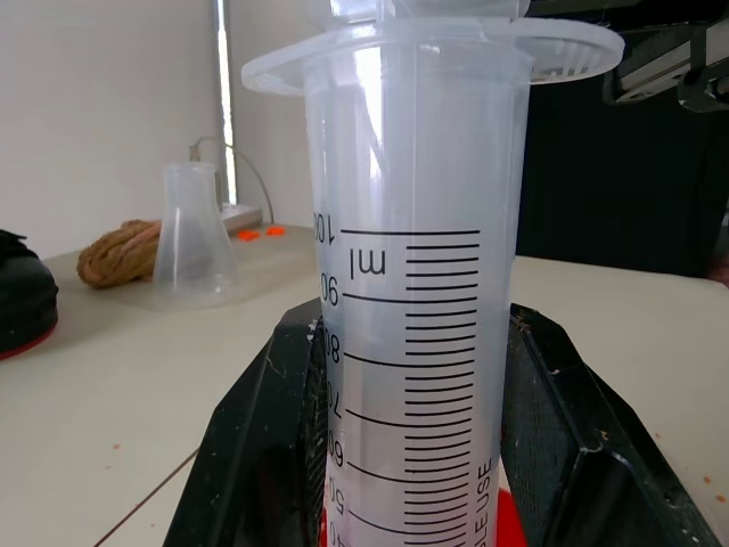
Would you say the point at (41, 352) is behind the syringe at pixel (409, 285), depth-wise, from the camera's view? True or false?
True
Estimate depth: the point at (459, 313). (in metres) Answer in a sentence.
Looking through the camera, the point at (459, 313) is about 0.071 m away.
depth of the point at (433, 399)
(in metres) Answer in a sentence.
In this image, the depth of the point at (433, 399) is roughly 0.074 m.
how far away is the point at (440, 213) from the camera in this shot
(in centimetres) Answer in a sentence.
Seen from the camera, the point at (440, 213) lies at a depth of 6.8 cm.
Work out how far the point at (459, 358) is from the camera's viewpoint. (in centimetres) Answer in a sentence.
Looking through the camera, the point at (459, 358) is about 7.3 cm away.
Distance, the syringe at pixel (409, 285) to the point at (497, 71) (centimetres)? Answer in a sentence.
Between the syringe at pixel (409, 285) and the point at (497, 71), the distance is 3.4 cm.
